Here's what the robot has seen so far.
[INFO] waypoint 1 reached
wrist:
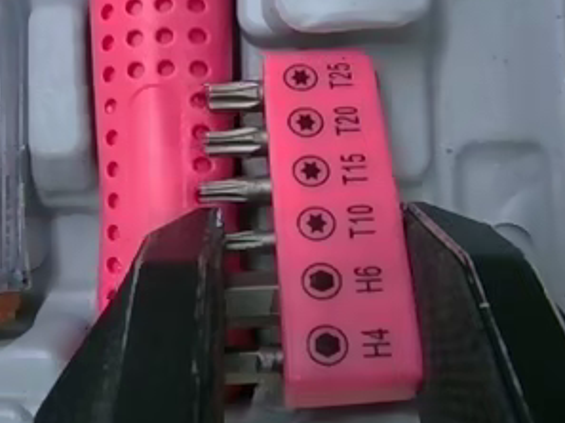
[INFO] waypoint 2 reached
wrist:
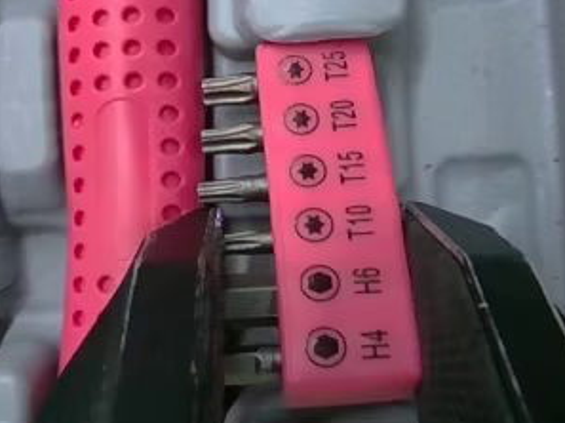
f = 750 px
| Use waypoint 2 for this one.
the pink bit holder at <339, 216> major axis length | 0.05 metres |
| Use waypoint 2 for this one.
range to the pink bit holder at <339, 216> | 0.10 metres |
